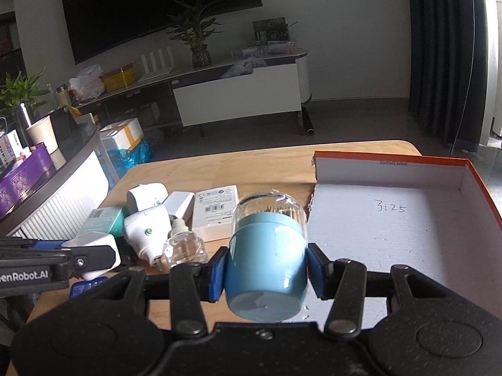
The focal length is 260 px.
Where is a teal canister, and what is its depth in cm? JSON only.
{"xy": [267, 272], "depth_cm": 10.8}
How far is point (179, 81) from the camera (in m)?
1.229
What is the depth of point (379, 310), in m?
0.200
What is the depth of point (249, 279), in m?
0.106
